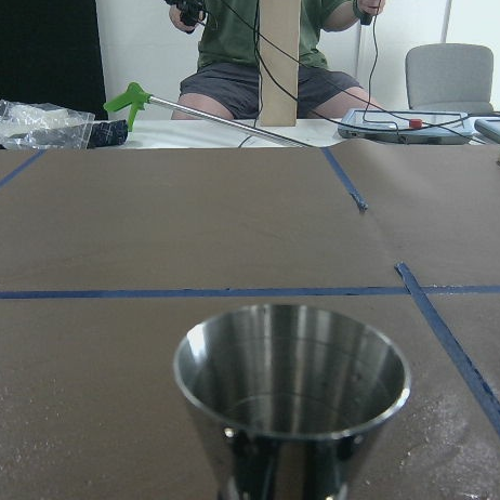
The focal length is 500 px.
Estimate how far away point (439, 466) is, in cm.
22.6
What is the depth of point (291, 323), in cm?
21.6
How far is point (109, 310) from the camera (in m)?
0.346
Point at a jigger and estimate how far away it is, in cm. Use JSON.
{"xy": [292, 389], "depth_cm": 21.5}
